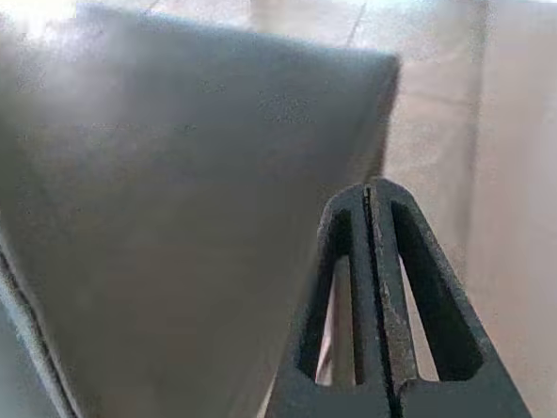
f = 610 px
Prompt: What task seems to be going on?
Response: The gripper is hovering near a dark, smooth, cushion-like surface, but the exact task isn't clear.

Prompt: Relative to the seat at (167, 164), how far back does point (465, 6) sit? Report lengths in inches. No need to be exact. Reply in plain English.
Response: The extra depth of point (465, 6) over the seat at (167, 164) is 61 inches.

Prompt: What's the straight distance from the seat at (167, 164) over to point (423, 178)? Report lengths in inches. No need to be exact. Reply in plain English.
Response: Measured in 3D, the distance from the seat at (167, 164) to point (423, 178) is 39 inches.

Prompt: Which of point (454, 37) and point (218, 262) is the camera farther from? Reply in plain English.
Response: Depth comparison of point (454, 37) and point (218, 262): the farther is point (454, 37).

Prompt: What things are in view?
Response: A black two-fingered gripper, a dark padded-looking surface with a seam, and a pale tiled floor.

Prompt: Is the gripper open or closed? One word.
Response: Closed

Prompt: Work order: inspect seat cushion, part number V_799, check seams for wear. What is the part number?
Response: V_799

